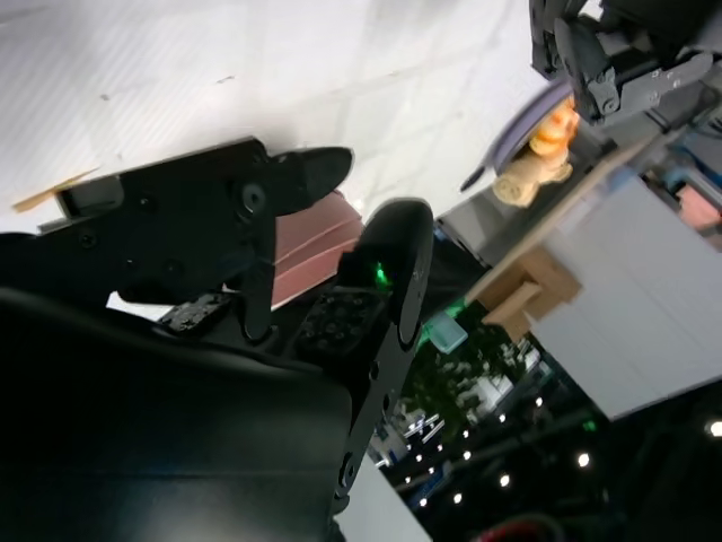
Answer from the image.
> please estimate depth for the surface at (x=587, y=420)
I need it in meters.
4.173 meters
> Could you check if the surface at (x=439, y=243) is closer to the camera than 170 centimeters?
yes
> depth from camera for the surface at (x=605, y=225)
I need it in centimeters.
199.2 centimeters
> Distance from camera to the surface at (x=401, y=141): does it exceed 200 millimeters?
yes
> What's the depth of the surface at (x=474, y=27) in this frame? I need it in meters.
0.401 meters
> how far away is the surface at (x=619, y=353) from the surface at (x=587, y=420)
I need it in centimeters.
244.2 centimeters
